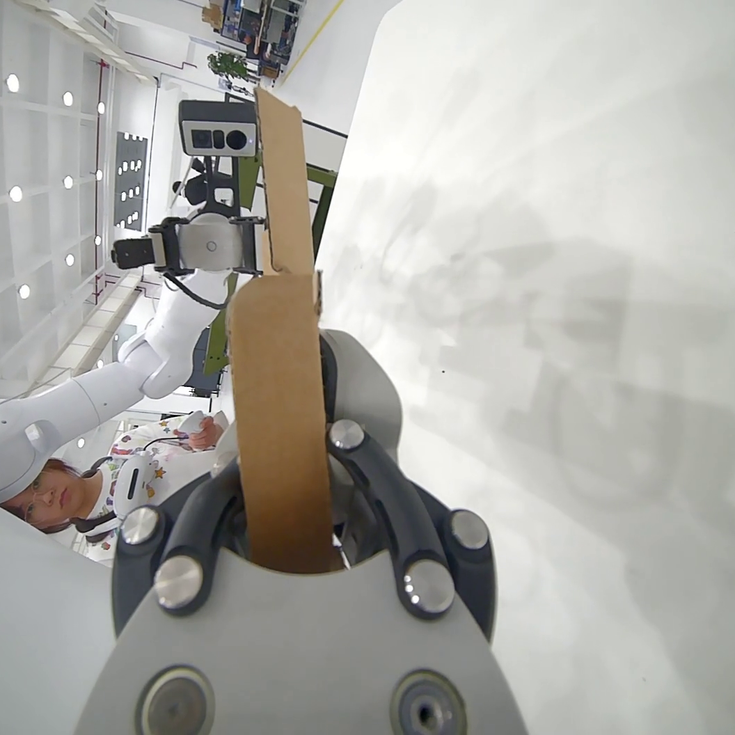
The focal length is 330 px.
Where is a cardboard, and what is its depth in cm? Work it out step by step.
Pixel: (273, 314)
Endpoints: (229, 335), (317, 328)
Size in the image = √((317 - 229)² + (335 - 328)²) = 88 px
Real size ≈ 2.1 cm
Distance = focal length × real size / size in the image = 330 × 2.1 / 88 = 7.9 cm
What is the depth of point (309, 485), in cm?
8.2
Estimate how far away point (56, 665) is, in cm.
27.3
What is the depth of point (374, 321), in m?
0.419
